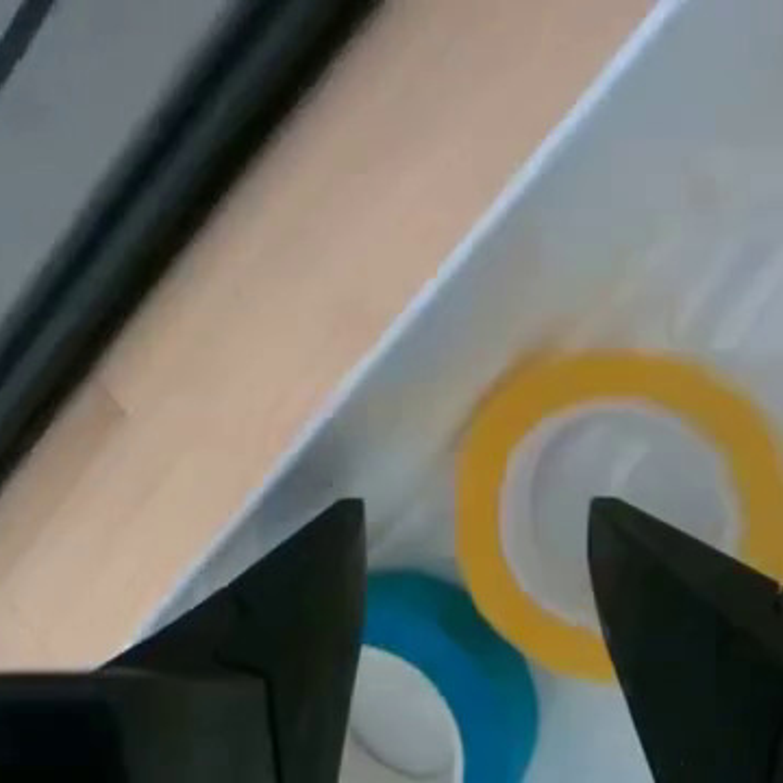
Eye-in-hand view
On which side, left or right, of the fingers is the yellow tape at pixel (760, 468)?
right
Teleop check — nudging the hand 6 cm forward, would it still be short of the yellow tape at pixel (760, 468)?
no
